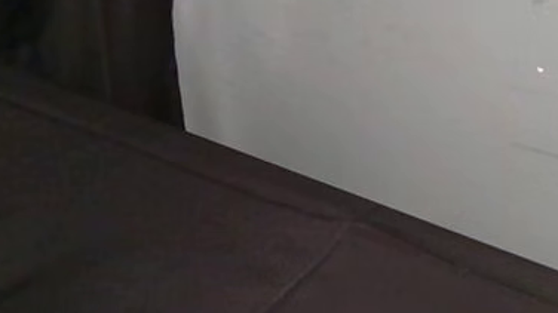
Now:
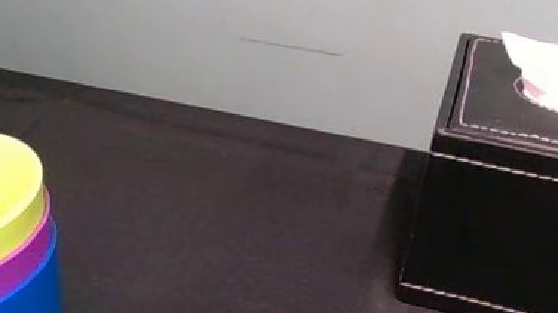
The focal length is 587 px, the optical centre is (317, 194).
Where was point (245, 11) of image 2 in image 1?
[525, 118]
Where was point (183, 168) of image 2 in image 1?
out of view
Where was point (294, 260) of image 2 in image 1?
out of view
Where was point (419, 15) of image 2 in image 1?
out of view
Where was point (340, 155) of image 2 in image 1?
out of view
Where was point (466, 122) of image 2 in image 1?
out of view
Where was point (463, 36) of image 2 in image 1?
out of view
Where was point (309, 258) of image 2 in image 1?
out of view
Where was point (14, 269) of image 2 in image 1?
out of view
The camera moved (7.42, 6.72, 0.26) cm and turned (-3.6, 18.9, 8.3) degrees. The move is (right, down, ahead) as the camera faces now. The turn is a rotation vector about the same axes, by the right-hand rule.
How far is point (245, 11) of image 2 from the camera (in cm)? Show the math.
In image 1: (525, 118)
Lens distortion: small
Corrected for the turn = (525, 118) rotated by (3.6, -18.9, -8.3) degrees = (310, 71)
Disparity in x = 310 - 245 = 65 px
Pixels from centre = 310 - 317 = -7 px
Depth = (focal length * move right - pixels from centre * move ahead) / disparity = (587 * 7.42 - (-7) * 0.26) / 65 = (4355.54 - (-1.82)) / 65 = 4357.36 / 65 = 67.0 cm
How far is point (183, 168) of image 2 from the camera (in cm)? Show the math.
In image 1: out of view, so can't triangulate
Depth ~ 36.7 cm
